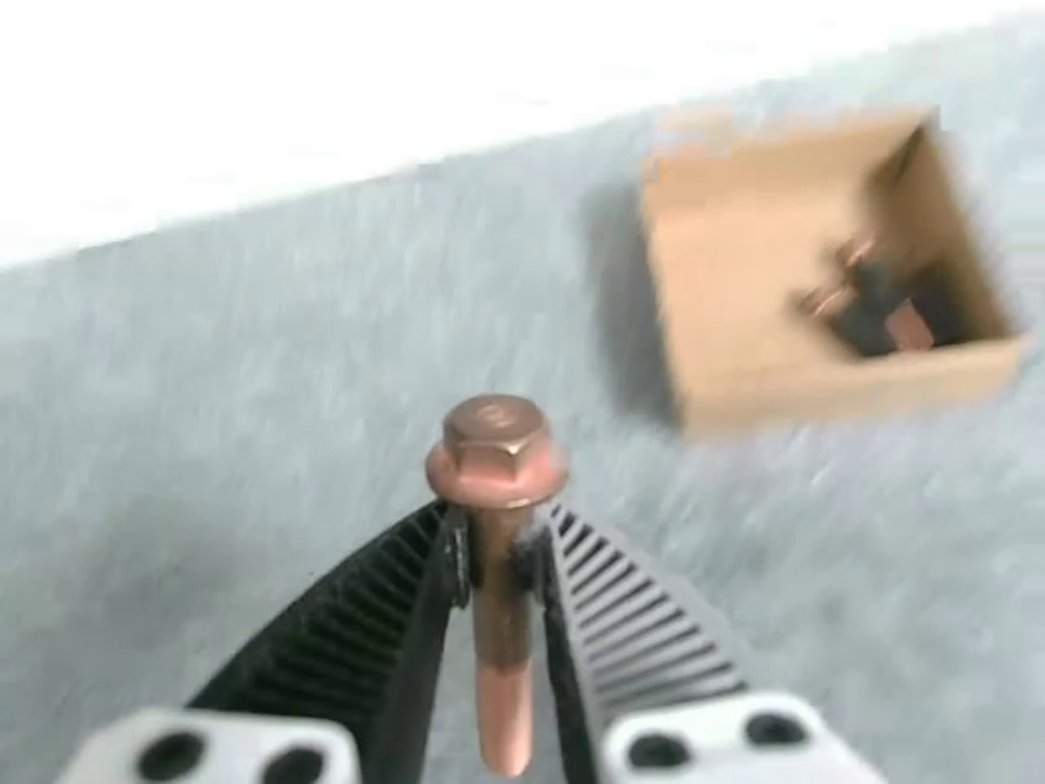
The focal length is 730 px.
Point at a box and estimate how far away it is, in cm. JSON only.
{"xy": [745, 211], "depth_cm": 44.4}
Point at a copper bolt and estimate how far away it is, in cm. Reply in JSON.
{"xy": [495, 466], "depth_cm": 11.5}
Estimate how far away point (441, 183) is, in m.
0.50
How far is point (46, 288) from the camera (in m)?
0.51
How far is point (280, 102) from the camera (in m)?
0.46
